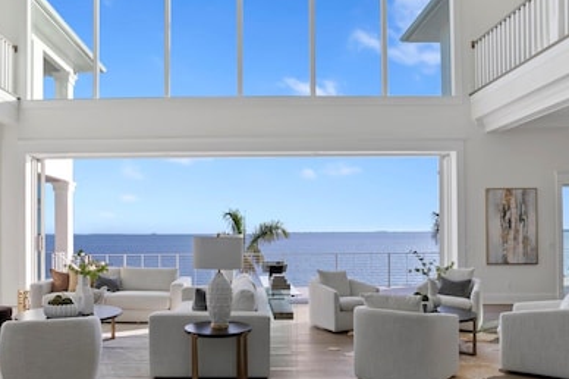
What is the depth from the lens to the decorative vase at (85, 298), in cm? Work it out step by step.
Opposite edges: (82, 276), (87, 315)
True span across the view ~ 39.3 cm
Span in the image = sqrt((87 - 82)**2 + (315 - 276)**2) = 39 px
Focal length ~ 550 px
Depth = focal length * true span / span in the image = 550 * 39.3 / 39 = 554.2 cm
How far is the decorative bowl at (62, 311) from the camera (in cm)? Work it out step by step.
Opposite edges: (43, 311), (78, 310)
True span across the view ~ 30.0 cm
Span in the image = sqrt((78 - 43)**2 + (311 - 310)**2) = 35 px
Depth = focal length * true span / span in the image = 550 * 30.0 / 35 = 471.4 cm
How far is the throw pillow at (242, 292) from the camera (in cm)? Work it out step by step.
Opposite edges: (244, 274), (243, 312)
True span across the view ~ 33.1 cm
Span in the image = sqrt((244 - 243)**2 + (312 - 274)**2) = 38 px
Depth = focal length * true span / span in the image = 550 * 33.1 / 38 = 479.1 cm
